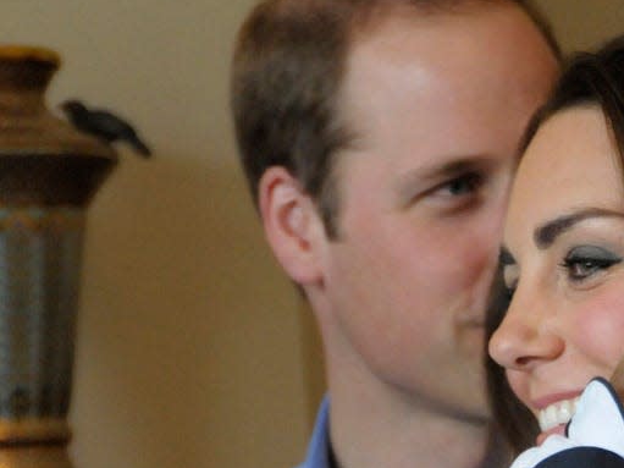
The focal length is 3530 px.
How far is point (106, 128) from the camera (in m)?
5.004
